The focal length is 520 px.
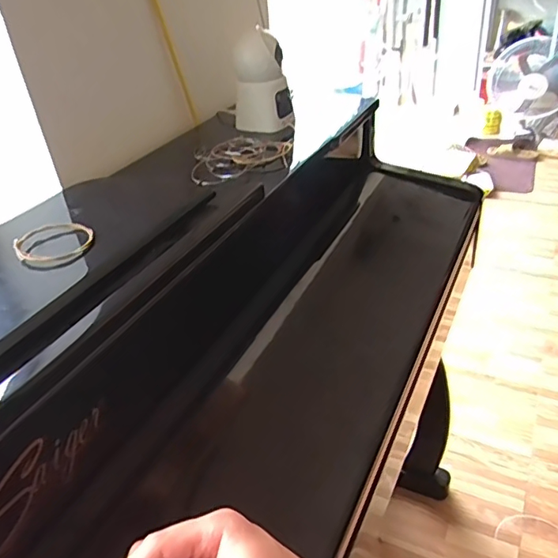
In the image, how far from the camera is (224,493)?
138.3 centimetres

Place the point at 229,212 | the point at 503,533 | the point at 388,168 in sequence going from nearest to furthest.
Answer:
1. the point at 229,212
2. the point at 388,168
3. the point at 503,533

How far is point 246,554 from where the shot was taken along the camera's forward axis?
29.4 centimetres

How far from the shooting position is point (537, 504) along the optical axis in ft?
3.826

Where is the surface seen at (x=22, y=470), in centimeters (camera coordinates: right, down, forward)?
(-16.8, 12.5, 33.9)

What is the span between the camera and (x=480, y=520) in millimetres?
1153

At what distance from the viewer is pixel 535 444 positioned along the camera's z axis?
1291 millimetres

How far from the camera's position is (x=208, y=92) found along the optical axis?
2.867 ft

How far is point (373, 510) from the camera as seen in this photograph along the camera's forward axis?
117.8cm

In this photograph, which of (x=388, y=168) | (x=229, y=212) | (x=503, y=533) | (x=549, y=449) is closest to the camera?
(x=229, y=212)

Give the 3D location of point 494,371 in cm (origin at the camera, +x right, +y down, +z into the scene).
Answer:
(62.4, 26.7, 150.1)

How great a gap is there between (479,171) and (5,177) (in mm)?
2017

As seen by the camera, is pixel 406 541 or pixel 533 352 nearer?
pixel 406 541

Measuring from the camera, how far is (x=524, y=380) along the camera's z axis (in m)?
1.462

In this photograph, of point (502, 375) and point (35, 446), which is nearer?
point (35, 446)

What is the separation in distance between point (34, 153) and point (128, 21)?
217mm

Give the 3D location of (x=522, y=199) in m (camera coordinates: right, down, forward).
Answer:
(1.022, -0.334, 2.180)

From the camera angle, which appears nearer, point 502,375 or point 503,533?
point 503,533

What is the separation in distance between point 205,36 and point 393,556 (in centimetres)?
108.2

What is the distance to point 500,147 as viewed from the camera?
2393 mm

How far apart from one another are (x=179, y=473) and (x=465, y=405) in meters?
0.779

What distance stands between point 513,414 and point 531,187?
123.0 cm

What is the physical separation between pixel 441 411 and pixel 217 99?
83.9cm
